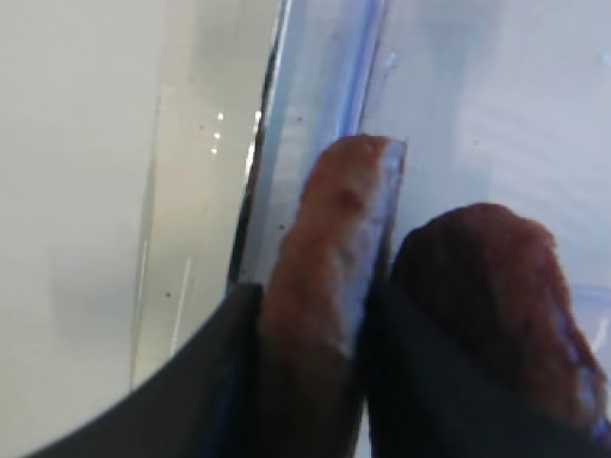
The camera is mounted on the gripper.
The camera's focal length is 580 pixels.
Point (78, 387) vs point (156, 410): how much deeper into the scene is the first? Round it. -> Approx. 10 centimeters.
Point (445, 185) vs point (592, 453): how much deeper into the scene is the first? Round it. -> Approx. 12 centimeters.
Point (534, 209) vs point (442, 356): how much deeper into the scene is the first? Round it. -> Approx. 10 centimeters.
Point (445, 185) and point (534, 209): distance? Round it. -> Approx. 3 centimeters.
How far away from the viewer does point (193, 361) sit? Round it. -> Approx. 9 centimeters.
